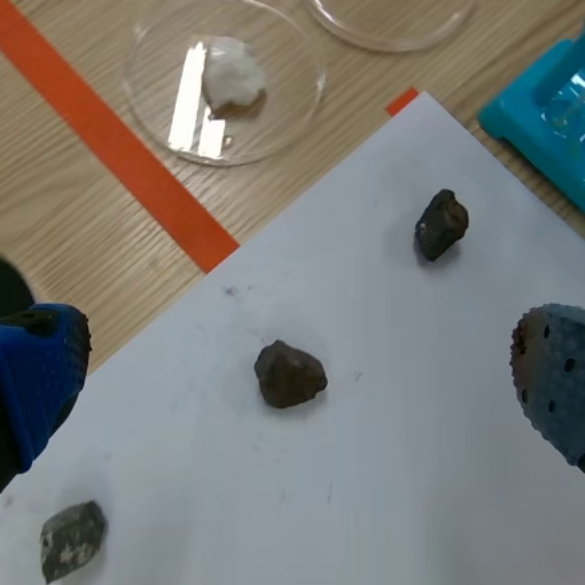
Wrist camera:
How wide does the rough dark-brown mineral chunk near <291, 374> measure? Reply in plain English.
Answer:
Edge to edge, the rough dark-brown mineral chunk near <291, 374> spans 2.4cm.
In this picture, how far from the camera is the rough dark-brown mineral chunk near <291, 374>? Reply in plain English.
Answer:
In this image, the depth of the rough dark-brown mineral chunk near <291, 374> is roughly 19.6cm.
